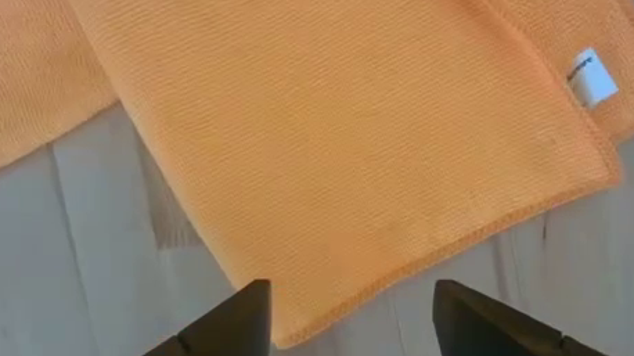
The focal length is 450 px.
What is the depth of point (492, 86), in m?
0.19
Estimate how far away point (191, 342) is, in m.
0.07
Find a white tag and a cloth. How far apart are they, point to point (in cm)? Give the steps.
White tag: at (590, 79), depth ≈ 18.8 cm
Cloth: at (366, 125), depth ≈ 19.2 cm
Gap across the image ≈ 9.6 cm
Depth gap = 19.2 - 18.8 = 0.4 cm
Total distance = √(gap across the image² + depth gap²) = √(9.6² + 0.4²) = 9.6 cm
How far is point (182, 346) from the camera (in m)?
0.07
